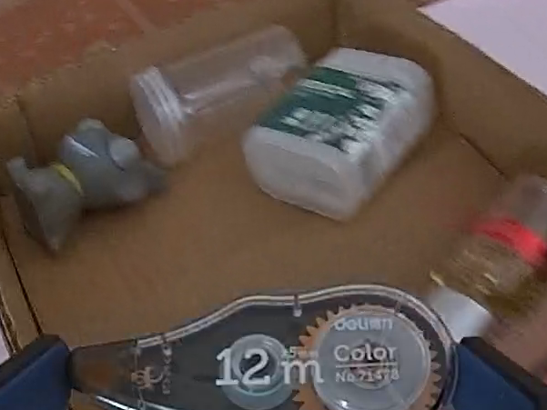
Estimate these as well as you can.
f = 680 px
Operator: Which is it in the photo: is the white container at (x=349, y=122) up or down from the cardboard box at (x=141, y=270)?
Robot: up
Operator: Is the gripper opening of 0.03 m wide enough to fit around the white container at (x=349, y=122)?
Robot: no
Operator: Which horizontal direction does the white container at (x=349, y=122) take toward the cardboard box at (x=141, y=270) in this image, right or left?
Robot: left
